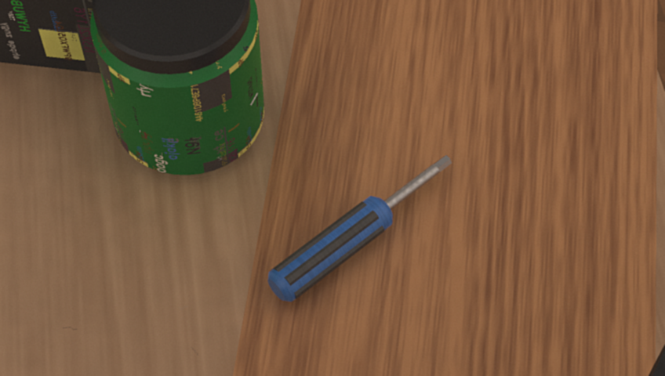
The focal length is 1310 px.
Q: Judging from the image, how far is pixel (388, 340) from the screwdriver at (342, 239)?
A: 60 millimeters
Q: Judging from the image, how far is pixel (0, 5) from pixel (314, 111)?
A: 192 millimeters
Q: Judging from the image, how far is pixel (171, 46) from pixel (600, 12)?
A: 297 millimeters
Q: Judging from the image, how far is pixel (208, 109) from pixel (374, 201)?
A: 106 millimeters
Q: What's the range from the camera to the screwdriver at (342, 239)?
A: 715 millimeters
